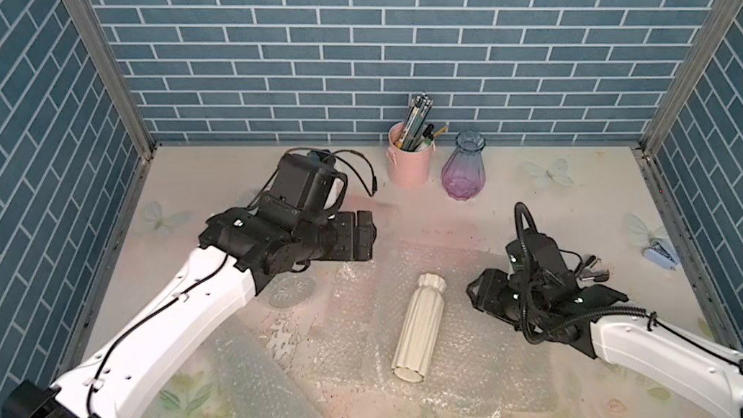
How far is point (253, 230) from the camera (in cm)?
53.9
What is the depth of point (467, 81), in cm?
113.3
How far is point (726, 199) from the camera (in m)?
1.011
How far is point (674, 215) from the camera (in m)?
1.178
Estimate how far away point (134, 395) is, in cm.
43.2
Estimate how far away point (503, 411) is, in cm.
84.2
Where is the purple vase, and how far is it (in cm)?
(463, 171), 107.2 cm
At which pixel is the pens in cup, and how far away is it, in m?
(417, 133), 1.101 m
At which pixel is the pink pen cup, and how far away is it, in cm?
(410, 169), 109.7 cm
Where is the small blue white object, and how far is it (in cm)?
(661, 253), 103.1 cm
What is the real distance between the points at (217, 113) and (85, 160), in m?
0.292
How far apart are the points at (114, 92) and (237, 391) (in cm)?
70.2
